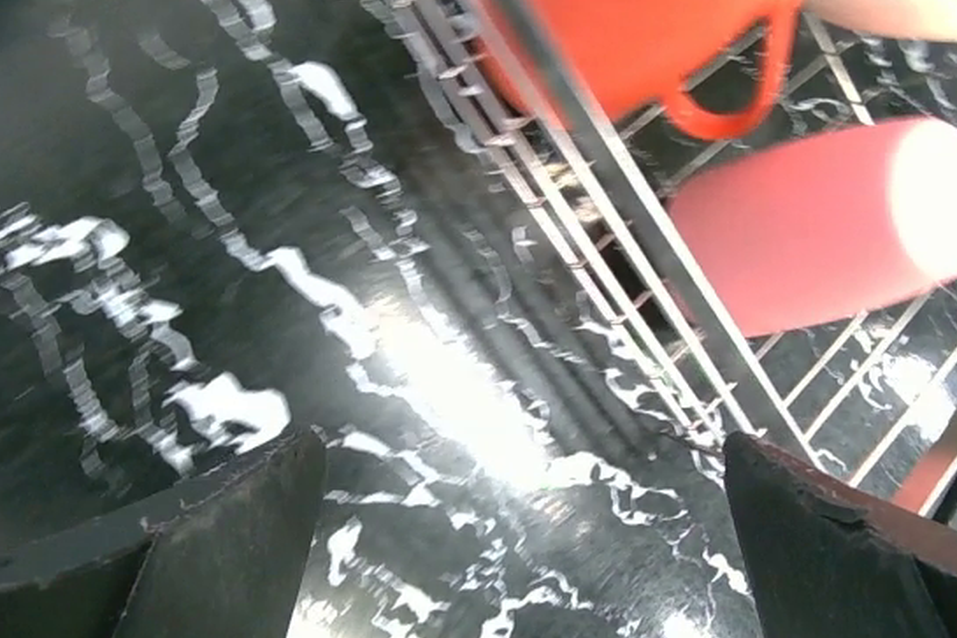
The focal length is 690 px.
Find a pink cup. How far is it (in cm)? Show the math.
Location: (824, 227)
Opposite edges: (815, 138), (863, 311)
Apparent size = √((863 − 815)² + (311 − 138)²) = 180 px
Real size ≈ 6.4 cm
Distance = focal length × real size / apparent size = 690 × 6.4 / 180 = 24.5 cm
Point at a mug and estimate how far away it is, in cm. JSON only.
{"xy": [636, 6], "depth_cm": 20.9}
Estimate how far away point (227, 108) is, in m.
0.25
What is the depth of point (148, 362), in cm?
23.8
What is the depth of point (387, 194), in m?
0.28
